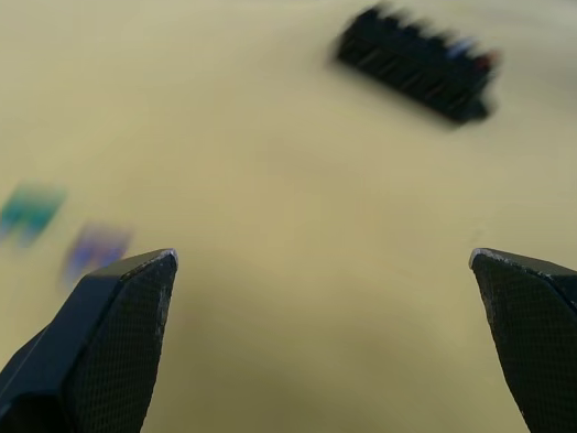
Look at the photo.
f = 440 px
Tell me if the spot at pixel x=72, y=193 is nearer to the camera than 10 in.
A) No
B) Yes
B) Yes
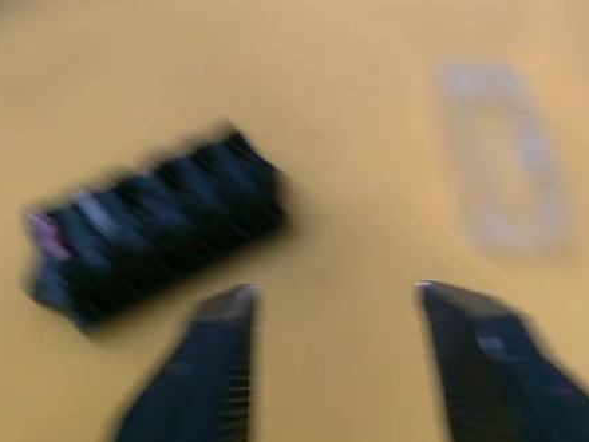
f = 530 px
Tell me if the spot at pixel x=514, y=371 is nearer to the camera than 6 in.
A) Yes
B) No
A) Yes
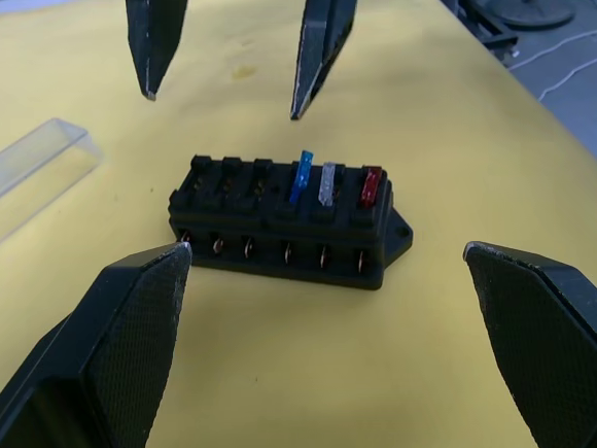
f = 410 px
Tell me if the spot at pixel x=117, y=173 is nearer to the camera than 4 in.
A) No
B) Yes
A) No
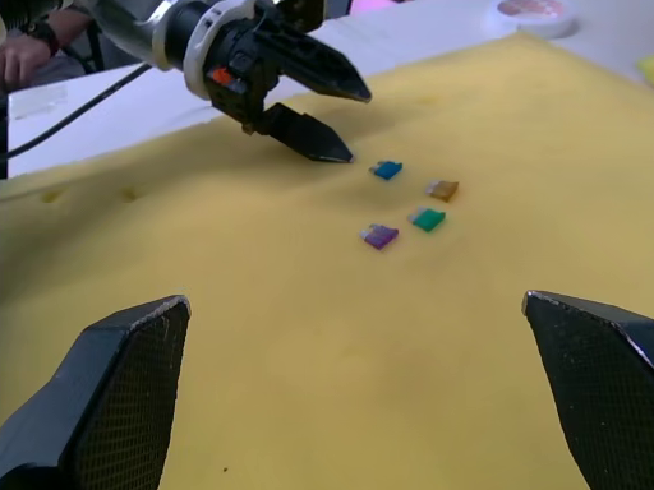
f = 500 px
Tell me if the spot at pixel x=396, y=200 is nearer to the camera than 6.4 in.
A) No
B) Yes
A) No
